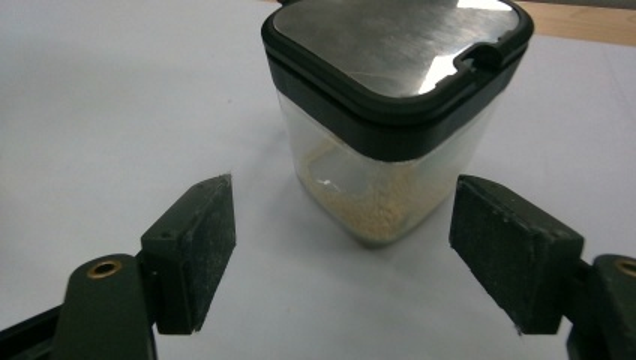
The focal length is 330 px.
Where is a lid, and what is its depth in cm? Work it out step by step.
Location: (378, 50)
Endpoints: (285, 63), (507, 63)
Size in the image = 507 − 285 = 222 px
Real size ≈ 6.9 cm
Distance from the camera = focal length × real size ÷ size in the image = 330 × 6.9 ÷ 222 = 10.3 cm
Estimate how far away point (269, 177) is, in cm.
18.4
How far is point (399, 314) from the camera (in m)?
0.136
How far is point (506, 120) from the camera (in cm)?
19.0
